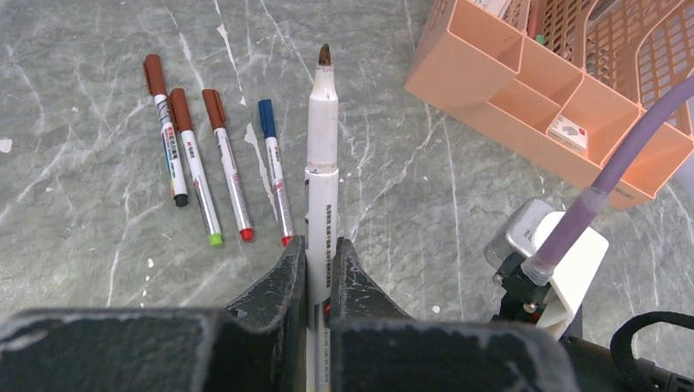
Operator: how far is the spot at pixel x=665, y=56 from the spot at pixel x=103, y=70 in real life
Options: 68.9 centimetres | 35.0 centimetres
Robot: 68.9 centimetres
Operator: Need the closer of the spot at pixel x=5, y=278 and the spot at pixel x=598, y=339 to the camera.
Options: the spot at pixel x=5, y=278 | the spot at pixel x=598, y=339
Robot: the spot at pixel x=5, y=278
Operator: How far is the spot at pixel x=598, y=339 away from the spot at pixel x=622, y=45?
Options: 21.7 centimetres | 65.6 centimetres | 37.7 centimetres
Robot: 37.7 centimetres
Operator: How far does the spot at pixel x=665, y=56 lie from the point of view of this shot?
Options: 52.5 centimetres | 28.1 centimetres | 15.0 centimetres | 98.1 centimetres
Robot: 52.5 centimetres
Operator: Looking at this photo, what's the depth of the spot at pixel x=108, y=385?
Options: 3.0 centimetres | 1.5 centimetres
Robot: 3.0 centimetres
